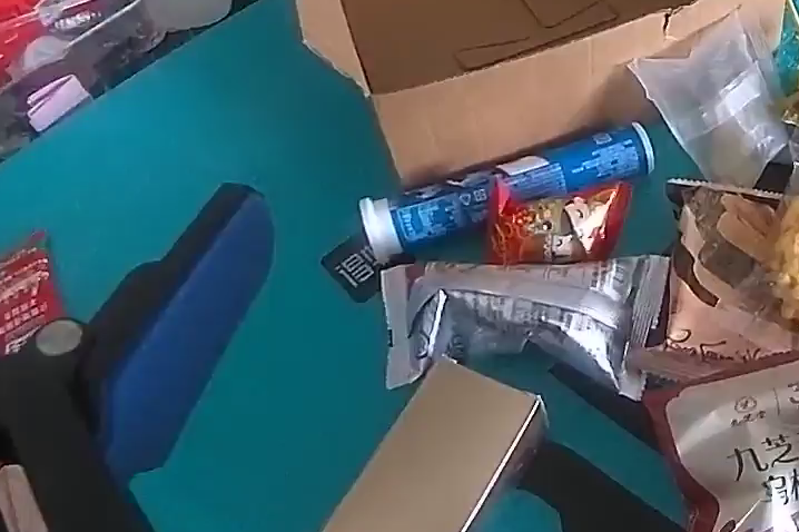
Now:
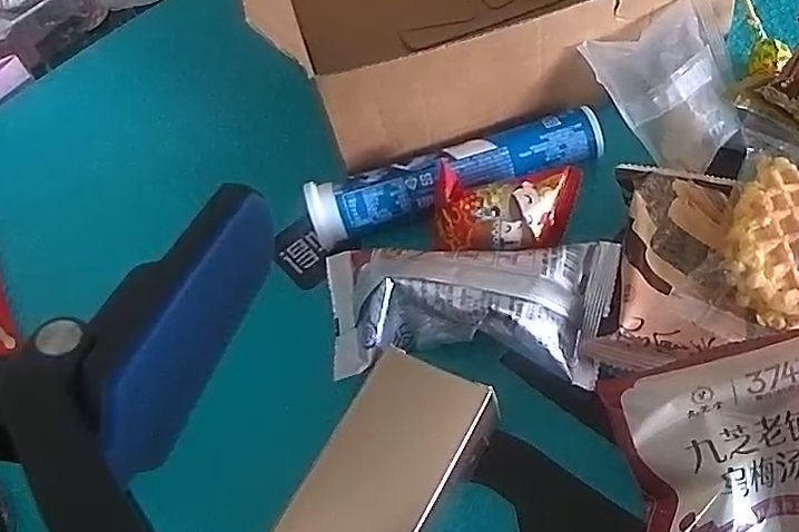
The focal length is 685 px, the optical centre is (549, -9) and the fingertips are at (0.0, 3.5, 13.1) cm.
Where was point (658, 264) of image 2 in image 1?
[705, 277]
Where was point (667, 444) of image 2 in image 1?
[709, 452]
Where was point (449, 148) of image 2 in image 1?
[502, 165]
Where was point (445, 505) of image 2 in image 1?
[490, 511]
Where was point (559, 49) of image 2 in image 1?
[610, 67]
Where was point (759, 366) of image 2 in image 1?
out of view
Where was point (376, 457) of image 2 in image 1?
[424, 463]
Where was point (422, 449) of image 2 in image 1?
[468, 456]
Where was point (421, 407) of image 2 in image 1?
[469, 416]
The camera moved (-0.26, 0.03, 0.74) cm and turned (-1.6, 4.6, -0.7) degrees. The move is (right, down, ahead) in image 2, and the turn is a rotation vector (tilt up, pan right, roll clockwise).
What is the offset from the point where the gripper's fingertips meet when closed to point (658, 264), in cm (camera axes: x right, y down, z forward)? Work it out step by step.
Match in image 1: (705, 277)
Lens distortion: too large to triangulate
Estimated depth ≈ 26.4 cm
Right of the camera ≈ 4.5 cm
Down from the camera ≈ 11.3 cm
Offset = (right, down, depth) - fingertips = (4.5, 11.3, 26.4) - (0.0, 3.5, 13.1) = (4.5, 7.8, 13.3) cm
Between the fingers? no
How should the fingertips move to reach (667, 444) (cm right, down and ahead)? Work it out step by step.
Match in image 1: (709, 452)
Lens distortion: too large to triangulate
Estimated depth ≈ 19.7 cm
Right of the camera ≈ 4.1 cm
Down from the camera ≈ 15.7 cm
Offset = (right, down, depth) - fingertips = (4.1, 15.7, 19.7) - (0.0, 3.5, 13.1) = (4.1, 12.2, 6.6) cm
Between the fingers? no
